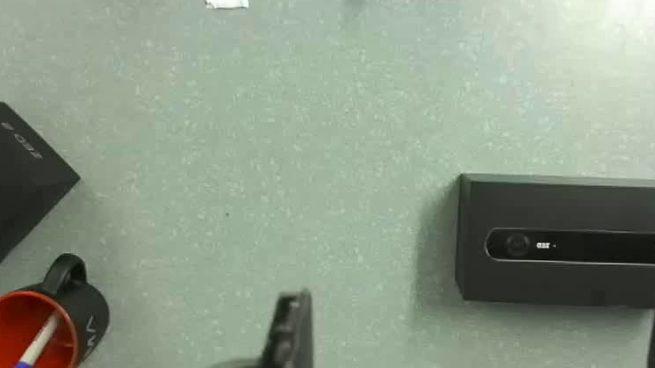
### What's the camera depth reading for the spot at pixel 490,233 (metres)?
0.515 meters

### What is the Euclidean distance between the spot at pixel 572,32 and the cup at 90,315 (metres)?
0.498 meters

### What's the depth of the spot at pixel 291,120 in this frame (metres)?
0.602 meters

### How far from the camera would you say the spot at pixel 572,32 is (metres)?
0.570 meters

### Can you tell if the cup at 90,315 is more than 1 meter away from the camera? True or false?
false

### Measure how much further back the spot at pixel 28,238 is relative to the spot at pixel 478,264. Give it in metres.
0.121 meters

